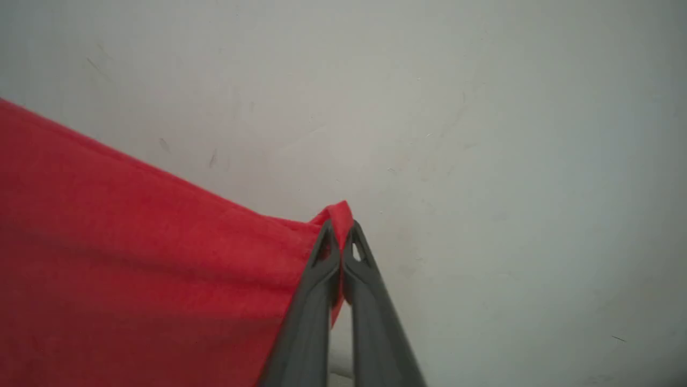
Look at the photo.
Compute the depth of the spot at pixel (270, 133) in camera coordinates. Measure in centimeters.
Looks like 30.2 cm.
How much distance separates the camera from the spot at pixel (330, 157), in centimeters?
Around 30.8 cm.
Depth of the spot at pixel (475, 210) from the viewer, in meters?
Maybe 0.324 m.
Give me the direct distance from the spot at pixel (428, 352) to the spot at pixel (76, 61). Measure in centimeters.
The distance is about 66.8 cm.
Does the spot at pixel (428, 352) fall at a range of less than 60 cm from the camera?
yes
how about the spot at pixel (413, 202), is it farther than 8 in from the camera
yes
